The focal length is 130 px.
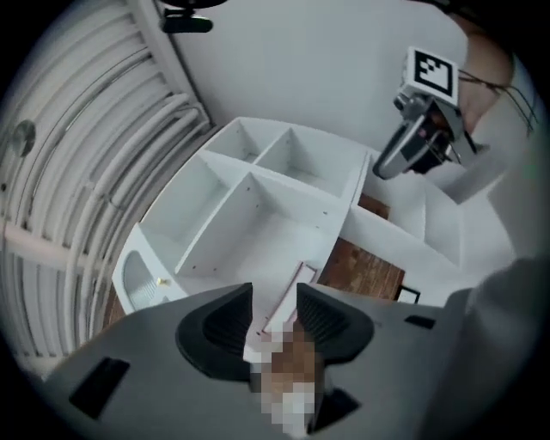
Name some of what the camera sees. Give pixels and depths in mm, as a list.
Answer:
- book (286,296): 237 mm

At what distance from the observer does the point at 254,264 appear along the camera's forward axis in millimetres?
527

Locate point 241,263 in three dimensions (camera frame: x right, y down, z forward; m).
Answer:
(-0.145, 0.190, 0.533)

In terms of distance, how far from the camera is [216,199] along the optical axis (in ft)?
2.194

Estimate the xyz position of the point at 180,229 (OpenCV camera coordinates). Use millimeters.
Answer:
(-486, 50, 586)

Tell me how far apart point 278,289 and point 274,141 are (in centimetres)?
57.8

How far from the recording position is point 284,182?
36.9 centimetres

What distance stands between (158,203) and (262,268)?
523 mm

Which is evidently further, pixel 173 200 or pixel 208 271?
pixel 173 200

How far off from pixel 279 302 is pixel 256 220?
1.350 ft

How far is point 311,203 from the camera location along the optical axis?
376 millimetres

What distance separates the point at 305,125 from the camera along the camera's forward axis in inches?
30.44

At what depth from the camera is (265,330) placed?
22.0 cm

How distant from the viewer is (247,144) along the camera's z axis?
71.3 centimetres

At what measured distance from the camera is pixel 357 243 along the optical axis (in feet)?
1.533

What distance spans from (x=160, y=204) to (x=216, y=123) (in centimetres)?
122.2

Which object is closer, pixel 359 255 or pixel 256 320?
pixel 256 320
